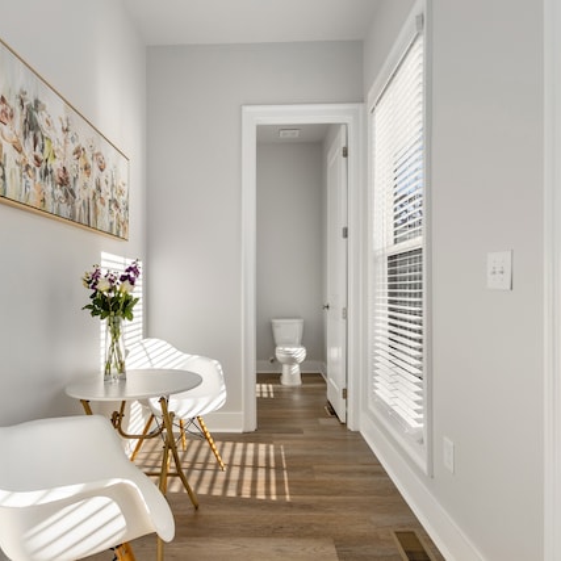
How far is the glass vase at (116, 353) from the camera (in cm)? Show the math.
Edge pixels: (114, 316), (114, 383)
Real size ≈ 30.7 cm
Size in pixels = 383 − 316 = 67 px
Focal length ≈ 450 px
Depth = focal length × real size / size in pixels = 450 × 30.7 / 67 = 206.2 cm
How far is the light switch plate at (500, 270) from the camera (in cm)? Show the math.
Edge pixels: (499, 251), (499, 290)
Real size ≈ 12.4 cm
Size in pixels = 290 − 251 = 39 px
Depth = focal length × real size / size in pixels = 450 × 12.4 / 39 = 143.1 cm
